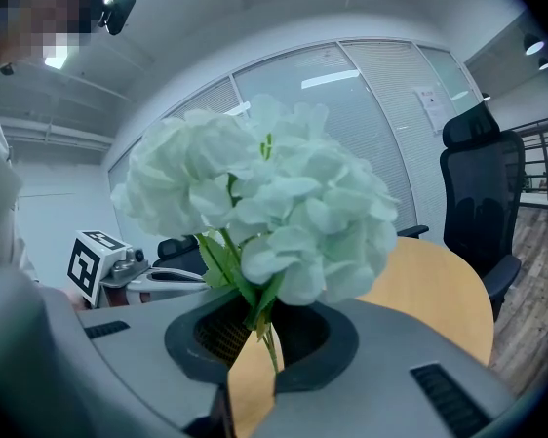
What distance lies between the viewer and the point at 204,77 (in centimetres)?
98.8

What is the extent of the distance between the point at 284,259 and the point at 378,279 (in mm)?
573

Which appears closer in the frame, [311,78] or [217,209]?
[217,209]

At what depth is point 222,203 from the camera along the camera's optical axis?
66mm

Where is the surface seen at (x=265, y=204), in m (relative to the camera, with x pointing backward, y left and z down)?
(-0.063, 0.004, -0.006)

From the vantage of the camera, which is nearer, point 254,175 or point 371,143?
point 254,175

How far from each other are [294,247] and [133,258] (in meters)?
0.237

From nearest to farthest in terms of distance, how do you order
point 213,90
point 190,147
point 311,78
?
point 190,147 → point 311,78 → point 213,90

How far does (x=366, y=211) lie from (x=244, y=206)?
0.055 metres

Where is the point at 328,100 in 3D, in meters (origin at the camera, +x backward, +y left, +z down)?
(-0.933, -0.447, -0.924)

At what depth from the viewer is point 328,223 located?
2.49 inches

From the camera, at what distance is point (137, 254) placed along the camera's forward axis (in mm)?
168

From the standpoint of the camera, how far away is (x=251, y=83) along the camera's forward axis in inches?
38.17

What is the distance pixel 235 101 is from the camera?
3.326 ft

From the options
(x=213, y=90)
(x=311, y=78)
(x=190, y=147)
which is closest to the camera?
(x=190, y=147)

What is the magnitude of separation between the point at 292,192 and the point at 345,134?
4.031 feet

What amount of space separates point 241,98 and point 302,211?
1.416 meters

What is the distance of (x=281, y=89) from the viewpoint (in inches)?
37.62

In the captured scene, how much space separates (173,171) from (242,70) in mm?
1594

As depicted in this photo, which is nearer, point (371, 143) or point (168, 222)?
point (168, 222)

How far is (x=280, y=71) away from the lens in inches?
36.36

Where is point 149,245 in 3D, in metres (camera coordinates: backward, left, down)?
(-1.354, 1.407, 0.327)

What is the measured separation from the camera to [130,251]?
15.8 cm
